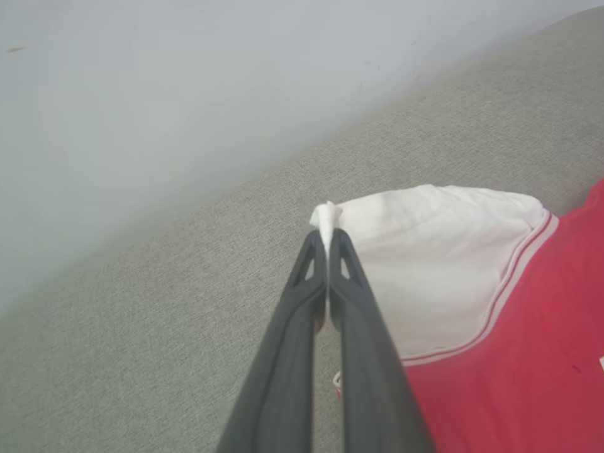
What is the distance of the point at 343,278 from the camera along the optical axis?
8.2cm

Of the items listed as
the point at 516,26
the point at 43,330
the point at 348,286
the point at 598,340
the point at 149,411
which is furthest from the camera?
the point at 516,26

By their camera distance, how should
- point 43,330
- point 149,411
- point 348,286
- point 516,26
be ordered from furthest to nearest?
point 516,26 → point 43,330 → point 149,411 → point 348,286

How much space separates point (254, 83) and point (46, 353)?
37.3 centimetres

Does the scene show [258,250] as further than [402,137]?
No

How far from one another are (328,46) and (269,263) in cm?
33.6

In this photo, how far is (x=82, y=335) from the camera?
0.292m

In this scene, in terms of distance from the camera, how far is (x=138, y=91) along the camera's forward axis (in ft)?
1.231

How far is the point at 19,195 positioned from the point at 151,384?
32.2 cm

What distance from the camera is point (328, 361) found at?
0.208 m

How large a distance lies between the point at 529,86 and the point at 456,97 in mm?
84

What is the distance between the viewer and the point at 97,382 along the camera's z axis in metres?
0.257

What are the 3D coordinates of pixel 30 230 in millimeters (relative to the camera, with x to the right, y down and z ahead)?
(-359, 5, 437)

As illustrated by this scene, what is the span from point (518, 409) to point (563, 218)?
5.92 inches

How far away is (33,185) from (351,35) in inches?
18.15

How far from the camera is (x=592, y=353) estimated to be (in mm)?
168

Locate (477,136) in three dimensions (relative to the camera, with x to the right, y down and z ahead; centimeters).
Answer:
(18.2, -9.4, 29.7)

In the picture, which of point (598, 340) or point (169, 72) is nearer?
point (598, 340)

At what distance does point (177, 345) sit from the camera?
25.5cm

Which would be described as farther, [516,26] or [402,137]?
[516,26]

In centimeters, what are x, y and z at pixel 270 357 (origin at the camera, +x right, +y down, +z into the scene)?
(-0.6, 2.6, 6.4)

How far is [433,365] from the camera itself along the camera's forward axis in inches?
7.47

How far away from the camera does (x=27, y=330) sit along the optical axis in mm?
319
